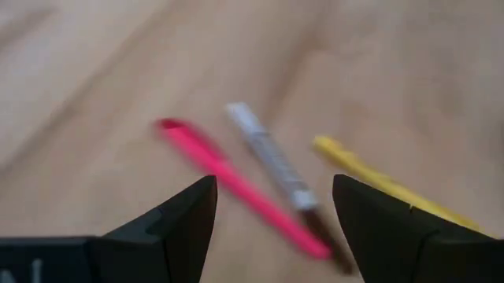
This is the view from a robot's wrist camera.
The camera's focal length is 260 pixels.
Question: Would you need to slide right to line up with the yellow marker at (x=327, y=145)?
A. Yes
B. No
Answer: A

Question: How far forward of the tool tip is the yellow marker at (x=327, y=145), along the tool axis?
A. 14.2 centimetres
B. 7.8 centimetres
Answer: B

